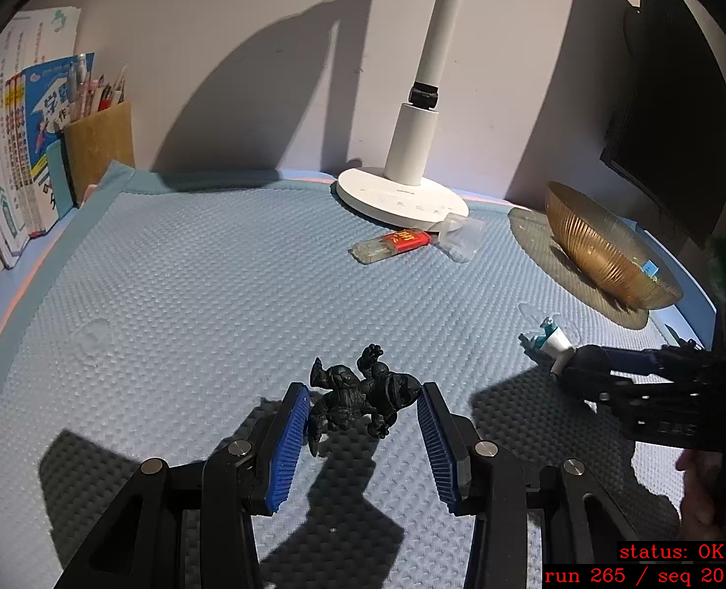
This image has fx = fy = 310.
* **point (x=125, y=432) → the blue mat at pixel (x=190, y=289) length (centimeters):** 10.6
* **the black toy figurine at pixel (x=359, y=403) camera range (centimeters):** 11.5
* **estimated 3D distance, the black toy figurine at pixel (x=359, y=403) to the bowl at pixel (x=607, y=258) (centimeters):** 31.9
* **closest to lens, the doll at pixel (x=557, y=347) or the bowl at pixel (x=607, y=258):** doll
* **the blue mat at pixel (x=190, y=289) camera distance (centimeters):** 18.4
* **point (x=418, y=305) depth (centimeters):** 21.7
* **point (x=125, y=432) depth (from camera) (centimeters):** 10.5
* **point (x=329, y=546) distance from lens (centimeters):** 9.3
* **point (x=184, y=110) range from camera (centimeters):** 29.7
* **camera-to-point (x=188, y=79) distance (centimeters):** 26.9
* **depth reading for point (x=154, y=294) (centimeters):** 17.4
